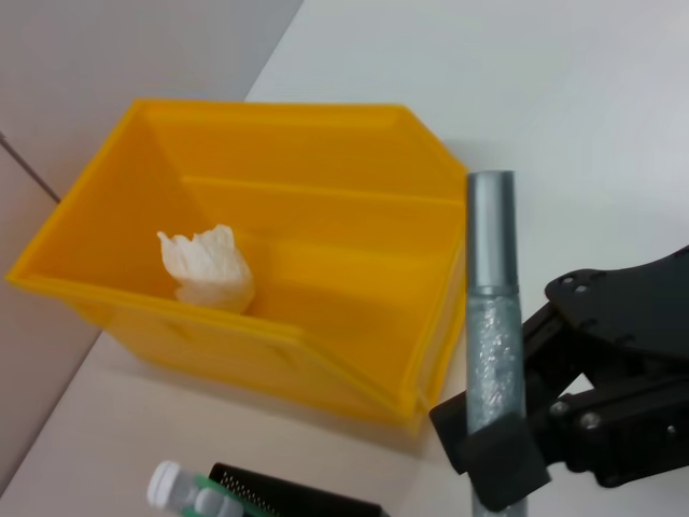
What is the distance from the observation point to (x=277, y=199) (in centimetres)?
42.3

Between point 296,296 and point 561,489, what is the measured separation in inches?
7.73

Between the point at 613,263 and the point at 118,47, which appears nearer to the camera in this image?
the point at 613,263

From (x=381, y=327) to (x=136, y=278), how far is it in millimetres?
158

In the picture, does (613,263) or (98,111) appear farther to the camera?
(98,111)

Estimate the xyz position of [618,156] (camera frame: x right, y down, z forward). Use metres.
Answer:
(0.177, -0.066, 0.418)

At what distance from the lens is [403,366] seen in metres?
0.378

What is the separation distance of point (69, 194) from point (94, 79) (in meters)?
0.103

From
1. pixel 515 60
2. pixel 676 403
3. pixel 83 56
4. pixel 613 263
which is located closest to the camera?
pixel 676 403

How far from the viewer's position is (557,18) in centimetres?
51.5

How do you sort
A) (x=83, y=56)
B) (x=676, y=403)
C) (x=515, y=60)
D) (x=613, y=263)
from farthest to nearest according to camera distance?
1. (x=515, y=60)
2. (x=83, y=56)
3. (x=613, y=263)
4. (x=676, y=403)

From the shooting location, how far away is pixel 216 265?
39.8 cm

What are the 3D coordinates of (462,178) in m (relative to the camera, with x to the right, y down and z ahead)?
(0.067, -0.045, 0.351)

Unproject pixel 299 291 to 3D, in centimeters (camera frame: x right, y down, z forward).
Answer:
(-2.5, 2.0, 43.3)

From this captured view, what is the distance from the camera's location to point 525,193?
0.425m

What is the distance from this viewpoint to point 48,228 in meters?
0.363

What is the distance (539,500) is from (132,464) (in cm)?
23.5

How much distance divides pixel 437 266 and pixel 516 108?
0.146 m

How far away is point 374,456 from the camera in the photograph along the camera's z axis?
0.353m

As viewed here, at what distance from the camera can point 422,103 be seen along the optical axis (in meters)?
0.507

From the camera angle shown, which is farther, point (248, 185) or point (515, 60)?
point (515, 60)

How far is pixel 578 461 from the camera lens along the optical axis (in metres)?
0.191

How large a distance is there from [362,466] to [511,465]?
0.175m
